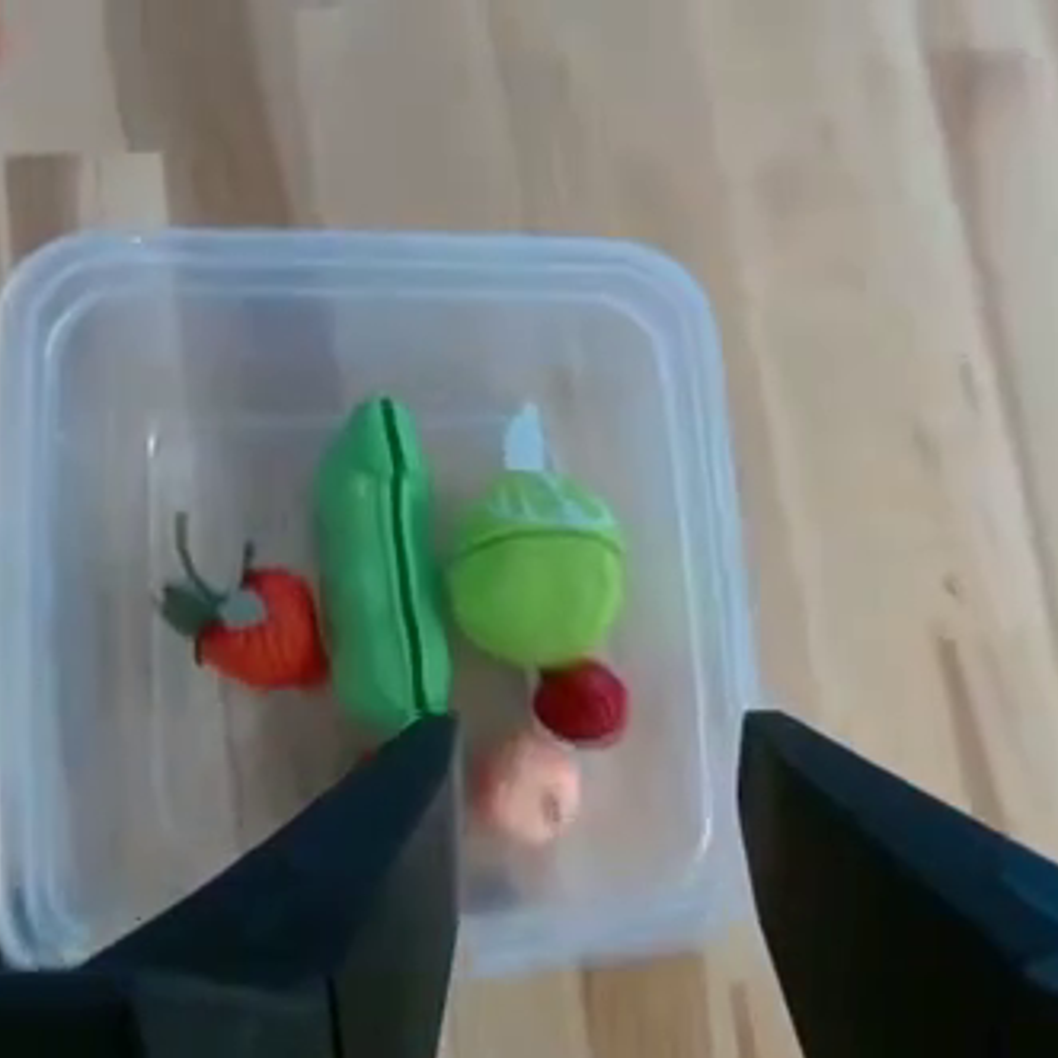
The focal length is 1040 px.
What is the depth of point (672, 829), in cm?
30.7
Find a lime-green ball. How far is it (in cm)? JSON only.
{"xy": [532, 570], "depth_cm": 26.5}
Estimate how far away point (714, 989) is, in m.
0.301
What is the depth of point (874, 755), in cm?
32.4
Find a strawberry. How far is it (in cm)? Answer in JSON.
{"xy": [250, 628], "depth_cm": 26.0}
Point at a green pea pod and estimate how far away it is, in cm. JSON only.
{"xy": [378, 599], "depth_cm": 26.7}
